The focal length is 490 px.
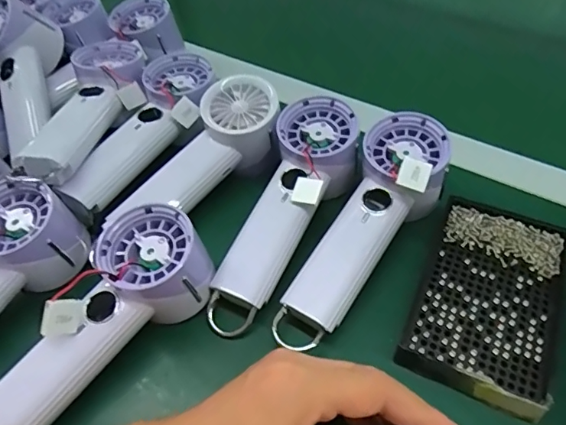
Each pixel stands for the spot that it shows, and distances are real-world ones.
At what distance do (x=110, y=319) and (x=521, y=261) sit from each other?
280mm

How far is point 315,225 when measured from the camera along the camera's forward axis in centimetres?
36.2

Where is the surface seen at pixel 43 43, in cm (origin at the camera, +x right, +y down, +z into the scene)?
(-22.2, -15.7, 45.0)

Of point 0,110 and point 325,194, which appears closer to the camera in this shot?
point 325,194

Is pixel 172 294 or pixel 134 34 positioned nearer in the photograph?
pixel 172 294

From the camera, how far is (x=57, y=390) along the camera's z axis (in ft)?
0.928

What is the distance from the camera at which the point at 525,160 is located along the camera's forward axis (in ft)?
1.409

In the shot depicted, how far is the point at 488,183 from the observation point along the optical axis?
417 millimetres

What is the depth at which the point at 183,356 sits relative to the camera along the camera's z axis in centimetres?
33.2

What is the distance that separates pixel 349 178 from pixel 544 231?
148 millimetres

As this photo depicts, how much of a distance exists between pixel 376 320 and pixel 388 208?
8.1cm

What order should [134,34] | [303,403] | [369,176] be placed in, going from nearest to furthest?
1. [303,403]
2. [369,176]
3. [134,34]

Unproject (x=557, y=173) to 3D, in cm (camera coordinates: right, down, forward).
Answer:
(24.1, -3.4, 42.5)

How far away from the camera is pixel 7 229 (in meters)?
0.333

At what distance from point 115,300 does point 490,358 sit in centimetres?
23.8

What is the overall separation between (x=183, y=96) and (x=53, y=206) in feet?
0.453

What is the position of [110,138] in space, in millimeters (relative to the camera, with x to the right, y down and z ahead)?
(-145, -62, 409)

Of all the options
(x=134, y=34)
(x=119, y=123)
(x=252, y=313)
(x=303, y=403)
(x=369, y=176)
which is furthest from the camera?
(x=134, y=34)

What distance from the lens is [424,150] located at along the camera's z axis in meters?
0.363

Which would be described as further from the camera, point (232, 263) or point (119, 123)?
point (119, 123)

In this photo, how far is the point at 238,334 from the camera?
12.97 inches

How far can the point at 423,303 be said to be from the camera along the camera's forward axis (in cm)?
32.6

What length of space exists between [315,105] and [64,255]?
0.722 ft
